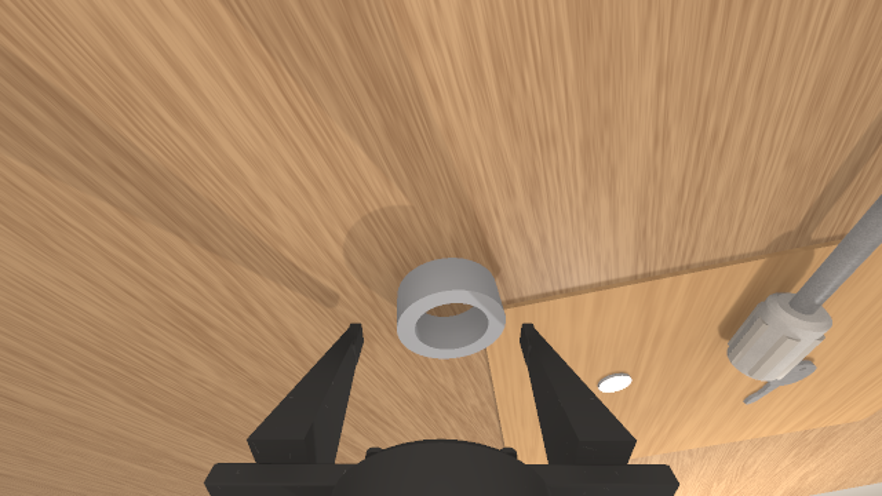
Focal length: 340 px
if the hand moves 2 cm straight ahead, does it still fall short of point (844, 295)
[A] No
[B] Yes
[B]
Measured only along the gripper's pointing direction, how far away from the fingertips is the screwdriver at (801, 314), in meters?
0.008 m
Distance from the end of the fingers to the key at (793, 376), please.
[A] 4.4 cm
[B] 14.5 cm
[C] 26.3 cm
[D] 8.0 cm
[C]
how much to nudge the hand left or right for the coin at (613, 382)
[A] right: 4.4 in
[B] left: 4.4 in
[A]
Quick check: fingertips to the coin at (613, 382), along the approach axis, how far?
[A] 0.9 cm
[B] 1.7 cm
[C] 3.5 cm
[C]
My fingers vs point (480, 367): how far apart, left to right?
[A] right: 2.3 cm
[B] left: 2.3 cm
[A]
